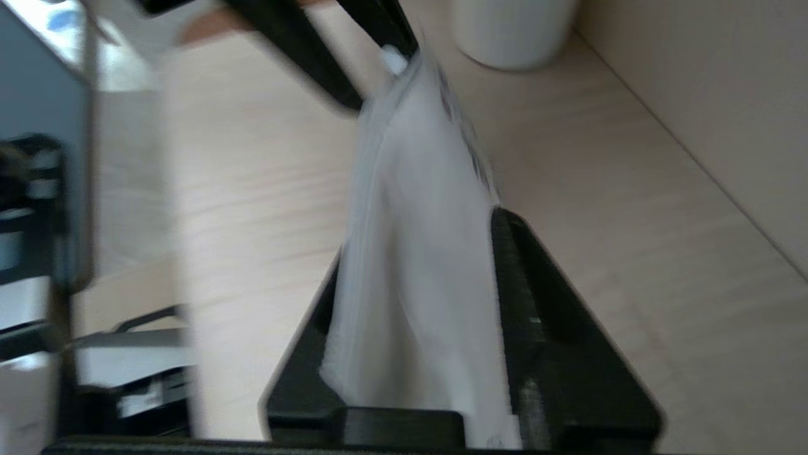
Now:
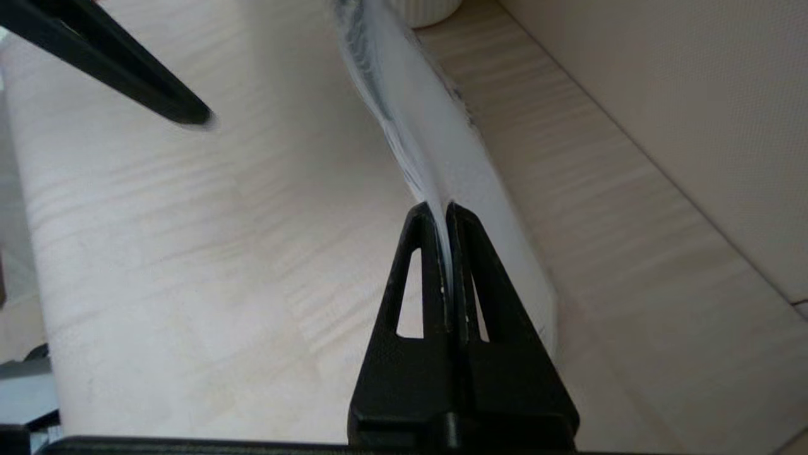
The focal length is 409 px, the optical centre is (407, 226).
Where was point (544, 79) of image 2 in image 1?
[634, 124]
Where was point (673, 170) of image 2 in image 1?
[763, 221]
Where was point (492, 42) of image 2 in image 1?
[585, 86]
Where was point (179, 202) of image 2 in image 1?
[300, 210]
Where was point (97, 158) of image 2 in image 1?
[232, 166]
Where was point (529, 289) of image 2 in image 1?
[615, 320]
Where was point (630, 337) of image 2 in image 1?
[713, 375]
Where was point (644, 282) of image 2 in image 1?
[729, 325]
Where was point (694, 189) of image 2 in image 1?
[785, 241]
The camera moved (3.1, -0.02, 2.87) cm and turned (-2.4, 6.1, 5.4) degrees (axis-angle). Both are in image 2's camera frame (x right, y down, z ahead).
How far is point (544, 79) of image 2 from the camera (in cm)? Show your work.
Match in image 1: (634, 124)
Lens distortion: small
With the camera's turn undone = (634, 124) rotated by (2.4, -6.1, -5.4) degrees = (572, 93)
Parallax in x = 572 − 544 = 28 px
Pixels from centre = 572 − 407 = 165 px
Depth = (focal length × move right − pixels from centre × move ahead) / parallax = (409 × 3.1 − 165 × 2.87) / 28 = (1267.9 − 473.55) / 28 = 794.35 / 28 = 28.4 cm
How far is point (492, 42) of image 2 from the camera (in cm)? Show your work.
Match in image 1: (585, 86)
Lens distortion: small
With the camera's turn undone = (585, 86) rotated by (2.4, -6.1, -5.4) degrees = (524, 58)
Parallax in x = 524 − 492 = 32 px
Pixels from centre = 524 − 407 = 117 px
Depth = (focal length × move right − pixels from centre × move ahead) / parallax = (409 × 3.1 − 117 × 2.87) / 32 = (1267.9 − 335.79) / 32 = 932.11 / 32 = 29.1 cm
